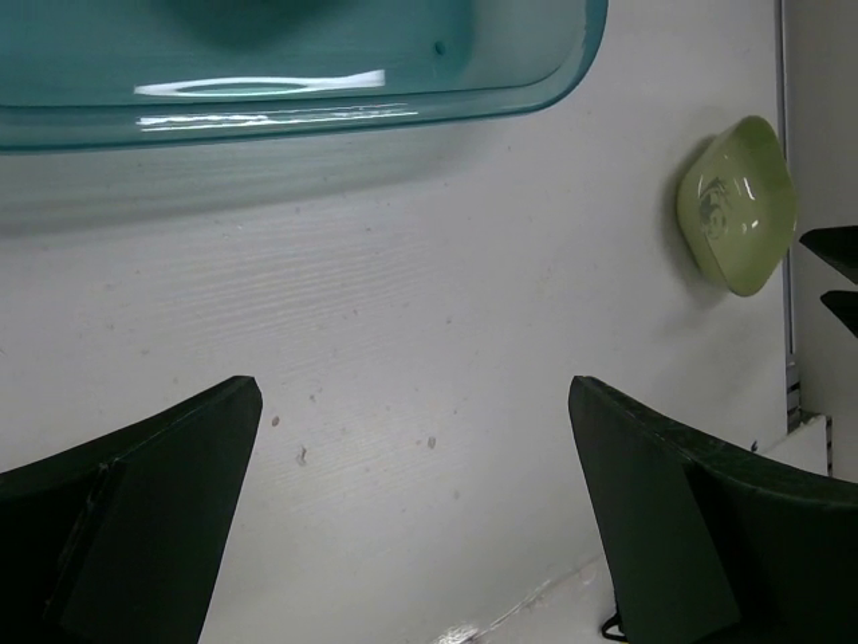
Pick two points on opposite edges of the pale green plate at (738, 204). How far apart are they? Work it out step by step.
Physical size ≈ 14.6 cm
Edges: (714, 139), (763, 285)
Size in the image = √((763 − 714)² + (285 − 139)²) = 154 px
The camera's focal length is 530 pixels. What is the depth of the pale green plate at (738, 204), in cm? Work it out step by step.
Distance = focal length × physical size ÷ size in the image = 530 × 14.6 ÷ 154 = 50.2 cm
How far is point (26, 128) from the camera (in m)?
0.169
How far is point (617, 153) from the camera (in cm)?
42.5
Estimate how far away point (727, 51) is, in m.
0.490
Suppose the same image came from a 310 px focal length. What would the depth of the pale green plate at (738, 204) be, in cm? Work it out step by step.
Distance = focal length × physical size ÷ size in the image = 310 × 14.6 ÷ 154 = 29.4 cm
